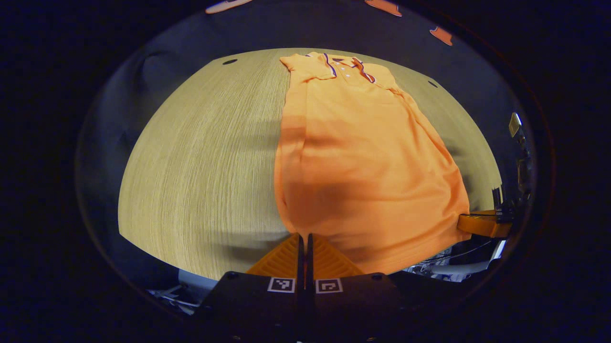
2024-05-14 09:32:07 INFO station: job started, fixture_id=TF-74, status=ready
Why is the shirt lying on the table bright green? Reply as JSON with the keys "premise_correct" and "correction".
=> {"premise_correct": false, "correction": "The shirt is orange, not green."}
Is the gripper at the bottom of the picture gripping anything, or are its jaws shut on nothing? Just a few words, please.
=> Nothing clearly gripped; jaws look closed
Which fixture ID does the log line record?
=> TF-74
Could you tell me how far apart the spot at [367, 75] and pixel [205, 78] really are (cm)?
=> 45.4
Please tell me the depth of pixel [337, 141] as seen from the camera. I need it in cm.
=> 18.4
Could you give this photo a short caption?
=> Garment laid out before a robot gripper
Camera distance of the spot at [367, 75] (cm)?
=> 27.6
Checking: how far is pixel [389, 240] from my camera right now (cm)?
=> 13.7
